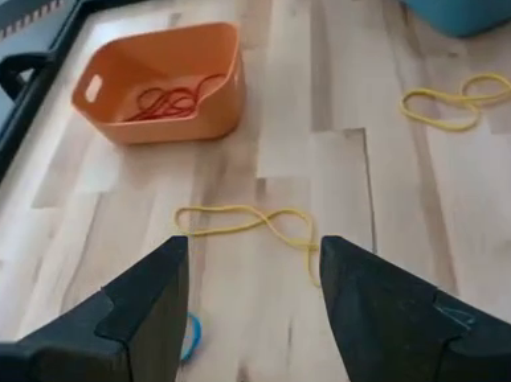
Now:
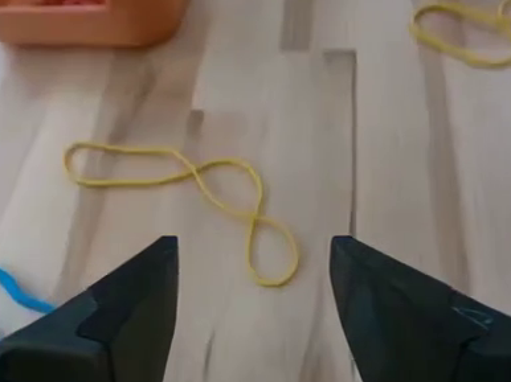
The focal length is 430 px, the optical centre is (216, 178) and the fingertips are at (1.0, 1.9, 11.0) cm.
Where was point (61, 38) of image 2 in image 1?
[160, 138]
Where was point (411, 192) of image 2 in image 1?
[411, 223]
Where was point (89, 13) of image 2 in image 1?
[181, 120]
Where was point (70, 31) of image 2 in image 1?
[167, 132]
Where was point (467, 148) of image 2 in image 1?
[447, 189]
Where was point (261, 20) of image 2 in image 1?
[296, 111]
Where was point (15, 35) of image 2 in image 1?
[127, 139]
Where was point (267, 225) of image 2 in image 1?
[319, 251]
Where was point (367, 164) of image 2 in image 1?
[380, 206]
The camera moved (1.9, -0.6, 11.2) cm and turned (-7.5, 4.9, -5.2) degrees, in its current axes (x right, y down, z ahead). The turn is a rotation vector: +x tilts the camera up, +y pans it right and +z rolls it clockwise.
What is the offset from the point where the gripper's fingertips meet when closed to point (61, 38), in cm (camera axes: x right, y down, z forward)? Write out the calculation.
Match in image 1: (160, 138)
Lens distortion: small
With the camera's turn undone = (160, 138) rotated by (7.5, -4.9, 5.2) degrees = (127, 72)
Shift in x = 127 - 61 = 66 px
Pixels from centre = 127 - 216 = -89 px
Depth = (focal length * move right - pixels from centre * move ahead) / shift = (430 * 1.9 - (-89) * 11.2) / 66 = (817 - (-996.8)) / 66 = 1813.8 / 66 = 27.5 cm
Right of the camera = (x - centre x) * depth / focal length = (61 - 216) * 27.5 / 430 = -9.9 cm
Down from the camera = (y - centre y) * depth / focal length = (38 - 178) * 27.5 / 430 = -9.0 cm
From the fingertips = (right, down, depth) - fingertips = (-9.9, -9.0, 27.5) - (1.0, 1.9, 11.0) = (-10.9, -10.9, 16.5) cm
Between the fingers? no
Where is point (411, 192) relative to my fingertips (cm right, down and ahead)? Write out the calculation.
Match in image 1: (411, 223)
Lens distortion: small
With the camera's turn undone = (411, 223) rotated by (7.5, -4.9, 5.2) degrees = (365, 181)
Shift in x = 365 - 411 = -46 px
Pixels from centre = 365 - 216 = 149 px
Depth = (focal length * move right - pixels from centre * move ahead) / shift = (430 * 1.9 - 149 * 11.2) / (-46) = (817 - 1668.8) / (-46) = -851.8 / (-46) = 18.5 cm
Right of the camera = (x - centre x) * depth / focal length = (411 - 216) * 18.5 / 430 = 8.4 cm
Down from the camera = (y - centre y) * depth / focal length = (192 - 178) * 18.5 / 430 = 0.6 cm
From the fingertips = (right, down, depth) - fingertips = (8.4, 0.6, 18.5) - (1.0, 1.9, 11.0) = (7.4, -1.3, 7.5) cm
Between the fingers? no
